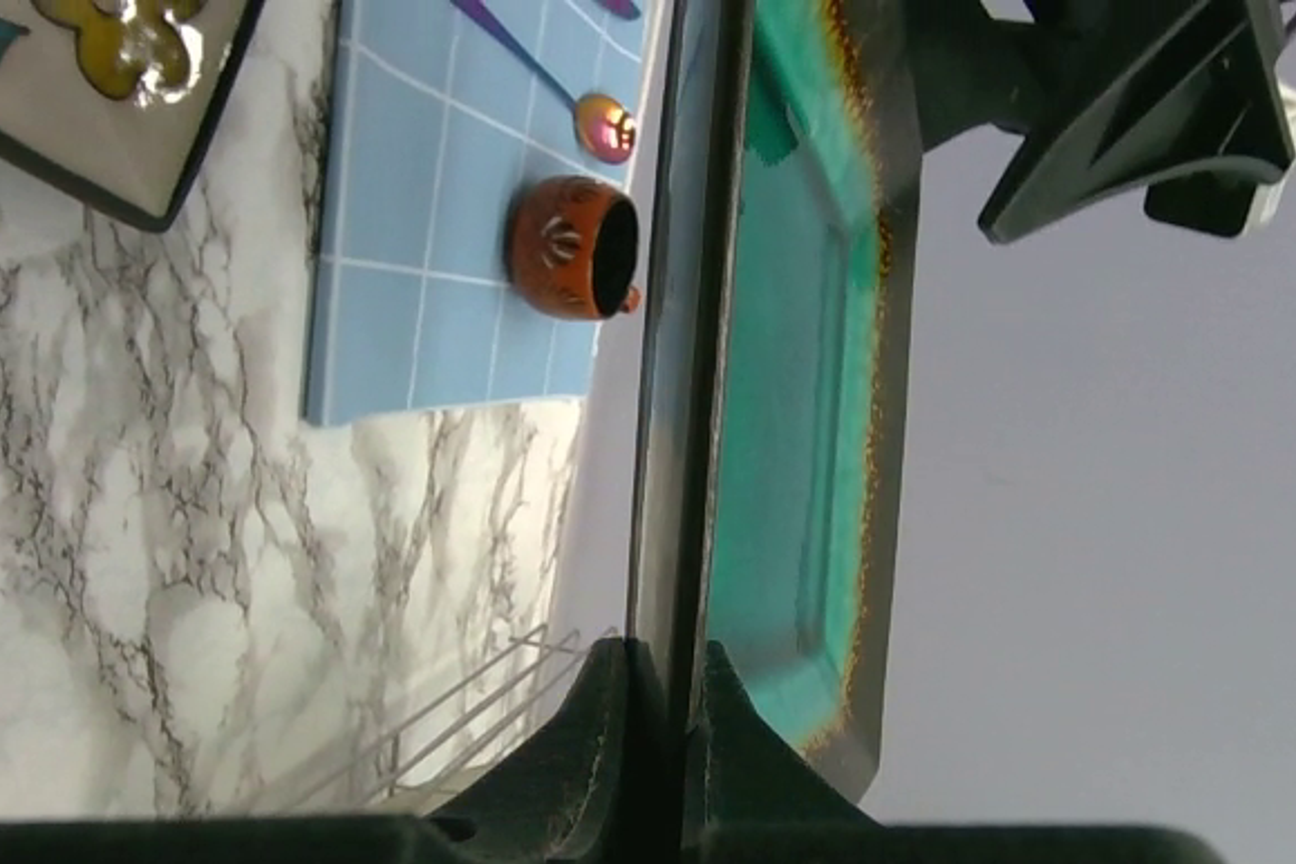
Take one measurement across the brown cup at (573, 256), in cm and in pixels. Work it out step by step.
Real span ≈ 7.9 cm
Opposite edges: (573, 175), (573, 318)
Span in the image = 318 - 175 = 143 px
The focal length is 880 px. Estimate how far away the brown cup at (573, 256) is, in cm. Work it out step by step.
Depth = focal length * real span / span in the image = 880 * 7.9 / 143 = 48.6 cm
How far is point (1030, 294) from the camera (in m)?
0.602
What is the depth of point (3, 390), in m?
0.256
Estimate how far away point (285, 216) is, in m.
0.344
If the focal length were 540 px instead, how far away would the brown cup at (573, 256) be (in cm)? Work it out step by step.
Depth = focal length * real span / span in the image = 540 * 7.9 / 143 = 29.8 cm
